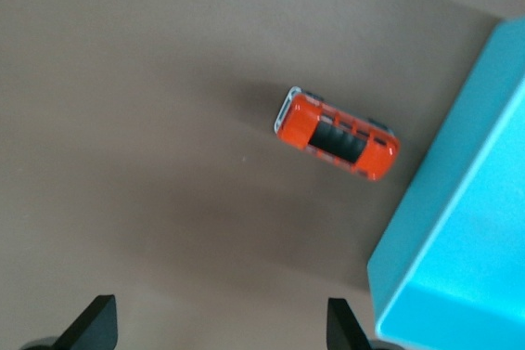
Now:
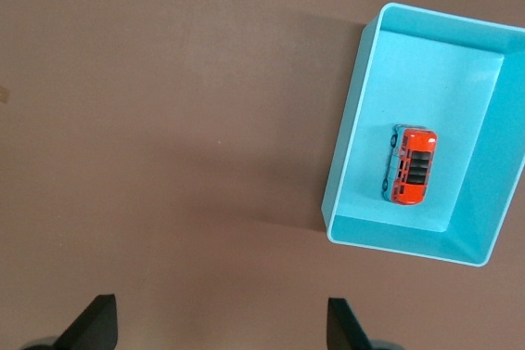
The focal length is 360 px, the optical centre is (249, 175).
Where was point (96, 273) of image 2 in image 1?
[71, 286]
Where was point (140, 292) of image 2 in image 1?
[121, 316]
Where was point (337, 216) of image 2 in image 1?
[386, 278]
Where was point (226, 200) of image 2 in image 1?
[243, 233]
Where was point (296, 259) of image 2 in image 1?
[320, 315]
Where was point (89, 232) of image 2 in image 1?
[64, 240]
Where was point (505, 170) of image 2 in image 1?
out of view
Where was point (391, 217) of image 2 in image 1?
[459, 290]
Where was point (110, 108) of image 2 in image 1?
[100, 88]
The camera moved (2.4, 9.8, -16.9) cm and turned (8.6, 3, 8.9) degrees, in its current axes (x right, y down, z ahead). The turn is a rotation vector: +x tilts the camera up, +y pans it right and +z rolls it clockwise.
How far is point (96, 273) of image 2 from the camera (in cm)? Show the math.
Same point in image 1: (71, 286)
Lens distortion: small
Without the rotation = (71, 286) rotated by (-8.6, -3, -8.9) degrees = (60, 384)
Disparity in y = 384 − 273 = 111 px
Pixels from centre = 384 − 175 = 209 px
Depth = (focal length × move down − pixels from centre × move ahead) ÷ disparity = (360 × 9.8 − 209 × (-16.9)) ÷ 111 = (3528 − (-3532.1)) ÷ 111 = 7060.1 ÷ 111 = 63.6 cm
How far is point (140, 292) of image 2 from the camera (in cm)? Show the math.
Same point in image 1: (121, 316)
Lens distortion: small
Without the rotation = (121, 316) rotated by (-8.6, -3, -8.9) degrees = (118, 408)
Disparity in y = 408 − 292 = 116 px
Pixels from centre = 408 − 175 = 233 px
Depth = (focal length × move down − pixels from centre × move ahead) ÷ disparity = (360 × 9.8 − 233 × (-16.9)) ÷ 116 = (3528 − (-3937.7)) ÷ 116 = 7465.7 ÷ 116 = 64.4 cm
